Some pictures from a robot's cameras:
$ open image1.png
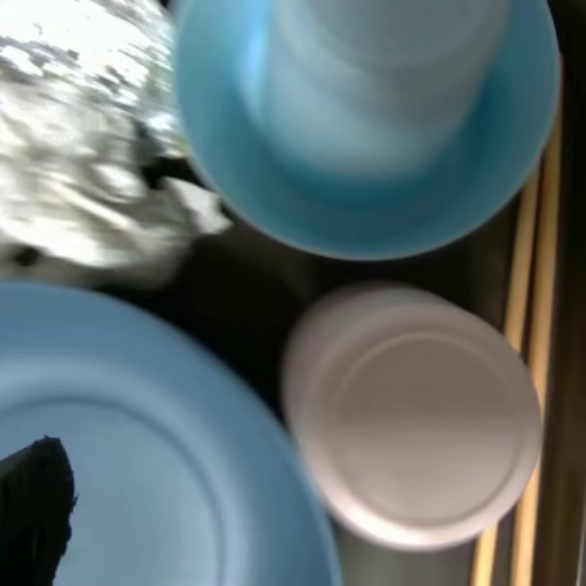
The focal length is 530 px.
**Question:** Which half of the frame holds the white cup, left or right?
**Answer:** right

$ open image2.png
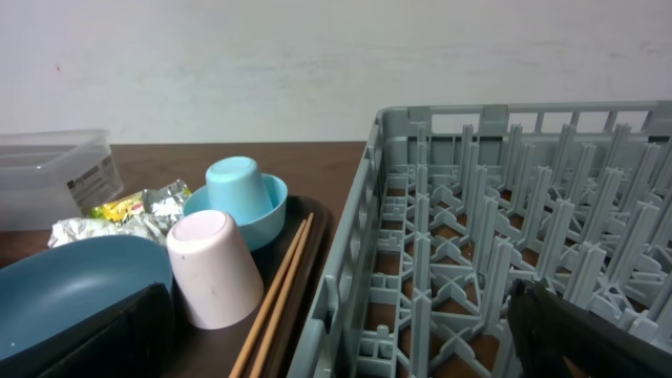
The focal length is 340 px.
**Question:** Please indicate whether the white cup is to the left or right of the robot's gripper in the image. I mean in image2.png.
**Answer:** left

